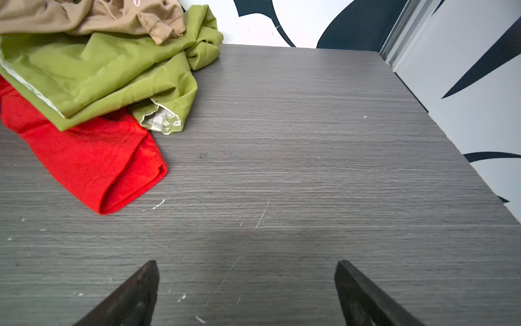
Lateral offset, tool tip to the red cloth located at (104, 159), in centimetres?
13.6 centimetres to the left, approximately.

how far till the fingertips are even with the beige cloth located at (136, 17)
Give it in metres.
Still 0.190 metres.

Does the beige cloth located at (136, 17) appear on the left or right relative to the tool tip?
Left, as far as I can tell.

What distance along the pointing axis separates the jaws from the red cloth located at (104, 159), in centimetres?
Approximately 9.7 centimetres.

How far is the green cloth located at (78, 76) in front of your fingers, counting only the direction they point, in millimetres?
Estimated 140 millimetres.

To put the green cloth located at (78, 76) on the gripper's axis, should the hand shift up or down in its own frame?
Move the gripper up.

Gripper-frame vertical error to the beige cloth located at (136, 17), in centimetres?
Move the gripper 13.2 centimetres up.

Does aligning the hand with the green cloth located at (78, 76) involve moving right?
No

